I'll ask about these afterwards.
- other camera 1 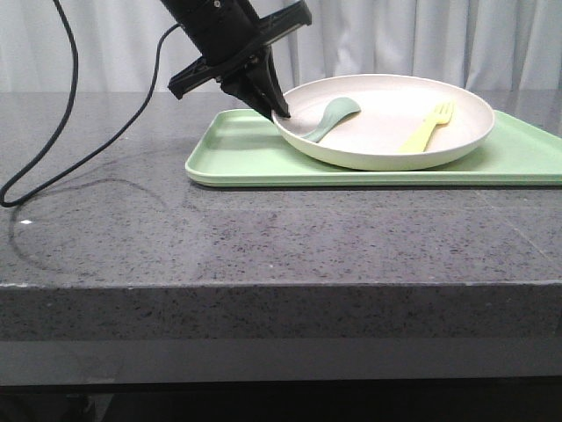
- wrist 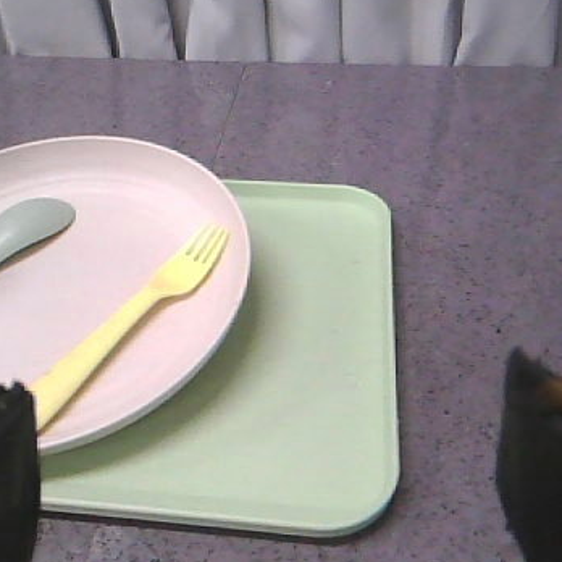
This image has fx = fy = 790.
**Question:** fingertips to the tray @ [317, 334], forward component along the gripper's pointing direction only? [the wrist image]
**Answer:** approximately 280 millimetres

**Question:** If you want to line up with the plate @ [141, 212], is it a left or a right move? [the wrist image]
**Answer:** left

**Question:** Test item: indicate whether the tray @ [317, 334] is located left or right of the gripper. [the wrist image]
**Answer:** right

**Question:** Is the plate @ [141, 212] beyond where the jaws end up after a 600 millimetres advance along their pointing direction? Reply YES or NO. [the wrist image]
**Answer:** NO

